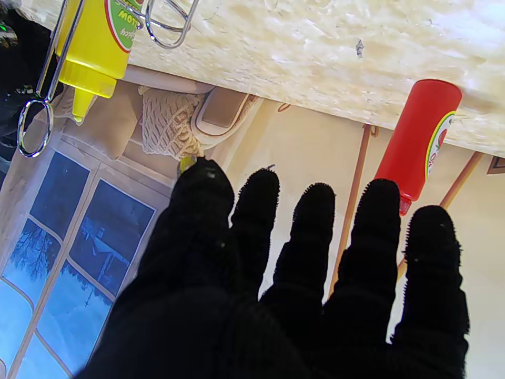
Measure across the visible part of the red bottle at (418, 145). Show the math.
Physical span ~ 4.5 cm
Opposite edges: (392, 135), (436, 153)
Apparent span = sqrt((436 - 392)**2 + (153 - 135)**2) = 48 px
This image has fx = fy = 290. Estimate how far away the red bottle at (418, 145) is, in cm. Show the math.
Distance from the camera = focal length * physical span / apparent span = 290 * 4.5 / 48 = 27.2 cm
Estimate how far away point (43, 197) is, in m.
0.759
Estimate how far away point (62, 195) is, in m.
0.731
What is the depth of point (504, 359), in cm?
37.6
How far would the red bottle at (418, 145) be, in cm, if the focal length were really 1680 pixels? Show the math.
Distance from the camera = focal length * physical span / apparent span = 1680 * 4.5 / 48 = 157.5 cm
